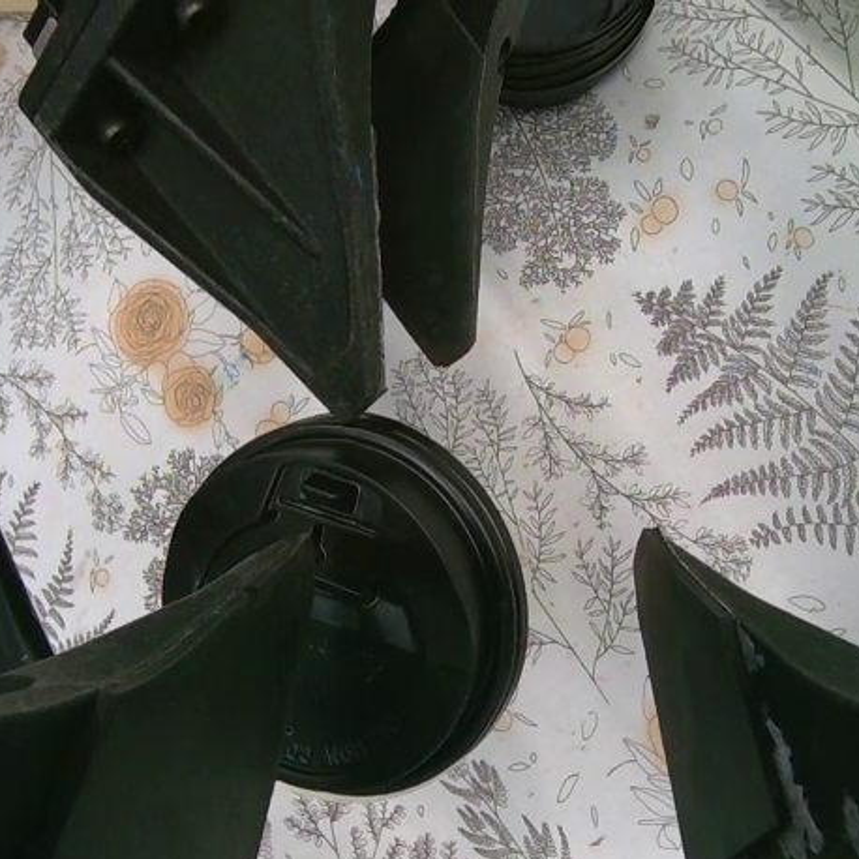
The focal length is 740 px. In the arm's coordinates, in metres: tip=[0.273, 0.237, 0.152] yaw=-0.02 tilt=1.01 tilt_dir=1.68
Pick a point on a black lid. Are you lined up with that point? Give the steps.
Black lid: at (402, 674)
Where the gripper would land if lowered vertically: (482, 553)
Offset right in the image ~ -0.015 m
Offset up in the image ~ -0.025 m
Image right, in the arm's axes = (cos(yaw), sin(yaw)) = (cos(-0.02), sin(-0.02)) = (1.000, -0.020)
Image up, in the arm's axes = (-sin(yaw), cos(yaw)) = (0.020, 1.000)
Move = offset right * image right + offset up * image up = -0.015 * (1.000, -0.020) + (-0.025) * (0.020, 1.000) = (-0.015, -0.025) m
Goal = tip + move = (0.273, 0.237) + (-0.015, -0.025) = (0.258, 0.212) m
Length of the move = sqrt((-0.015)**2 + (-0.025)**2) = 0.029 m
Lined up (within 0.02 m)? 0.029 >= 0.02, so no
